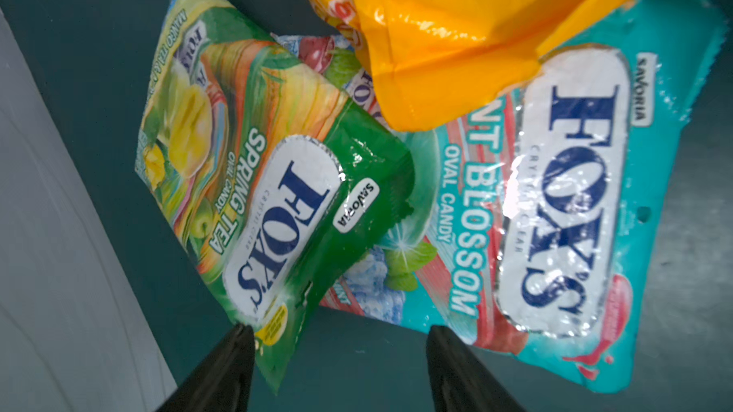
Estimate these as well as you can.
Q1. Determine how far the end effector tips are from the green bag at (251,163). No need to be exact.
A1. About 3 inches straight-line.

